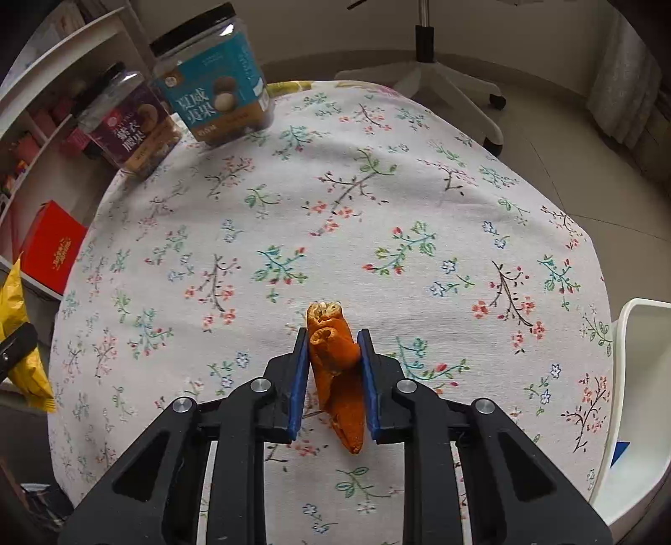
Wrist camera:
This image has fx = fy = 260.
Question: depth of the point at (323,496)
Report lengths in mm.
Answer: 106

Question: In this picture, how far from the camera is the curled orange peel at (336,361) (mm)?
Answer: 97

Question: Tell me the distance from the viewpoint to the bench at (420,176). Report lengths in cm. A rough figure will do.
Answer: 18

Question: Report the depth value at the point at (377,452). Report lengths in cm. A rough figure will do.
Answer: 11

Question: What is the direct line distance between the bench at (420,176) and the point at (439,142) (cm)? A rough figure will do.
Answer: 9

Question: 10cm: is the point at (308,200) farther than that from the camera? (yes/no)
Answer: Yes

